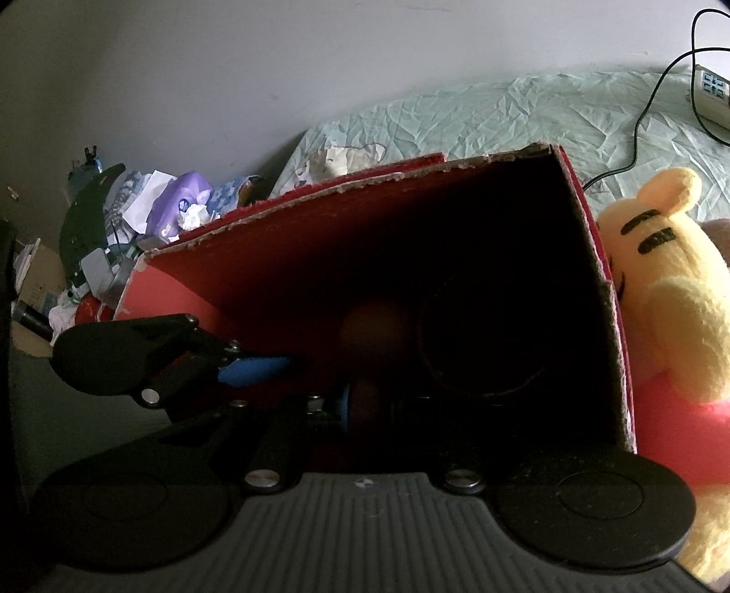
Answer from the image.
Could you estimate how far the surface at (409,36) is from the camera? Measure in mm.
373 millimeters
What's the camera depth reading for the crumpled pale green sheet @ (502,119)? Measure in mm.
344 millimeters
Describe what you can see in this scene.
A black gripper is reaching towards an open red cardboard box with a dark interior. A yellow and red plush toy sits to the right of the box, and a wrinkled pale green sheet lies behind it with a black cable and a white power strip. A pile of mixed clutter, including something purple, is on the left near a plain grey wall.
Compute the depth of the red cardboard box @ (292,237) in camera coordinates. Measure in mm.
202 millimeters
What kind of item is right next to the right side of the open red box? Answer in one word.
Toy
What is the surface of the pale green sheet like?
It is covered in wrinkles and creases.
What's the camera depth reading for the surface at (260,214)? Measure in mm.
185 millimeters
